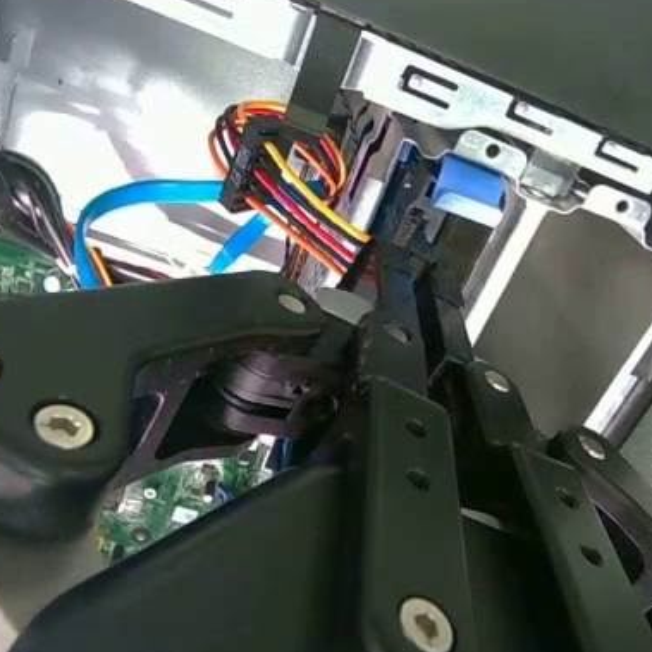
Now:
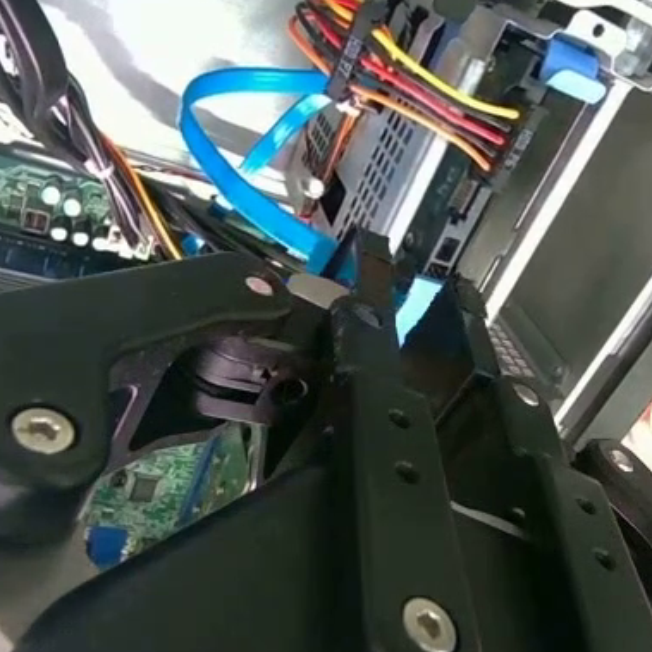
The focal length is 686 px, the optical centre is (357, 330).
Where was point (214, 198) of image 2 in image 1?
hidden
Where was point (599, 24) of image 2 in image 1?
[492, 145]
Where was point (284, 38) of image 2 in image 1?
hidden
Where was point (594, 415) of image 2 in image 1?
hidden
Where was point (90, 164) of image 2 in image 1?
[59, 261]
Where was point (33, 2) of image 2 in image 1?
out of view
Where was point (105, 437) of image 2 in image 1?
on the gripper
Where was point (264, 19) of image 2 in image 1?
hidden
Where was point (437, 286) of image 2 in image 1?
hidden
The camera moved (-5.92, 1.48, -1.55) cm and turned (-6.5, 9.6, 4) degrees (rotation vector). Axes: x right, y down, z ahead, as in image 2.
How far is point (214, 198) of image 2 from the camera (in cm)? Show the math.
Match in image 1: hidden, so can't triangulate
Estimated depth ~ 28.1 cm
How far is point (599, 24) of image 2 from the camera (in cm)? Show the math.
Match in image 1: (492, 145)
Lens distortion: small
Without the rotation = (492, 145) rotated by (6.5, -9.6, -4) degrees = (362, 57)
Parallax in x = 362 - 599 = -237 px
Pixels from centre = 362 - 357 = 5 px
Depth = (focal length * move right - pixels from centre * move ahead) / parallax = (686 * (-5.92) - 5 * (-1.55)) / (-237) = (-4061.12 - (-7.75)) / (-237) = -4053.37 / (-237) = 17.1 cm
